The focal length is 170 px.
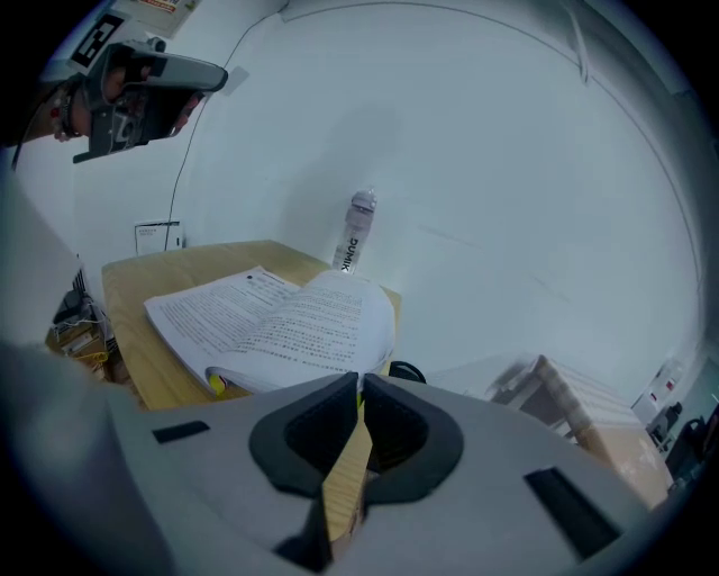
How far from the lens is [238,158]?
621 millimetres

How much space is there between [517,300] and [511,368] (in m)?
0.333

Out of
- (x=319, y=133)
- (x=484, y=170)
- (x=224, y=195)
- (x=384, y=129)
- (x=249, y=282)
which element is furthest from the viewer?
(x=224, y=195)

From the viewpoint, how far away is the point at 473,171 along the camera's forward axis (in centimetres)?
42.3

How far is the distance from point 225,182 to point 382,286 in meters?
0.988

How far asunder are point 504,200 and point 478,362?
2.067ft

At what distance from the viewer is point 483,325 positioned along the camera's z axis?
1.835 feet

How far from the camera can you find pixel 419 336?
64.5 cm

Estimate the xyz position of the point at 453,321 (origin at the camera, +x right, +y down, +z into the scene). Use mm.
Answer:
(343, 123, 589)

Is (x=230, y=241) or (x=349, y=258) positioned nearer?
(x=349, y=258)

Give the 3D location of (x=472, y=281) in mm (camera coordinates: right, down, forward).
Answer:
(382, -23, 530)

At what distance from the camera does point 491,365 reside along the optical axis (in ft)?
1.943

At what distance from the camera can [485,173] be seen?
0.413m

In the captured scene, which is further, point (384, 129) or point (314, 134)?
point (314, 134)

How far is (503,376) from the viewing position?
0.590 meters

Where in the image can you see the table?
(140, 282)

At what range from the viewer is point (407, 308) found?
624 mm

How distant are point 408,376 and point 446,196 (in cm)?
70.5
